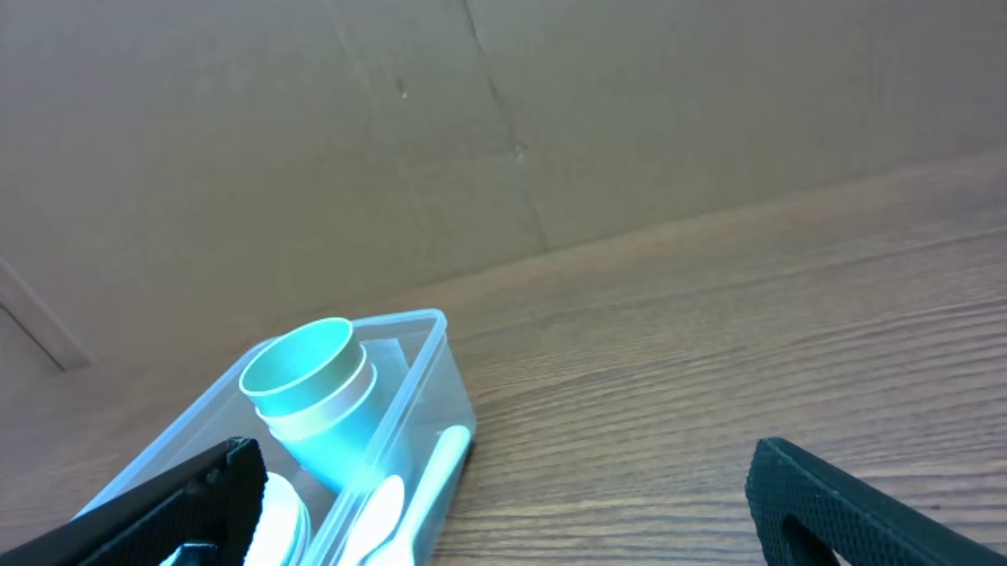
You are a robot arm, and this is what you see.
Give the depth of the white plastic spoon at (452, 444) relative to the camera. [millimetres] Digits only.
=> 358
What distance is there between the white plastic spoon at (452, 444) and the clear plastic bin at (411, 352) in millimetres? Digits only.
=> 73
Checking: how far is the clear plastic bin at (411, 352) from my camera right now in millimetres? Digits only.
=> 381
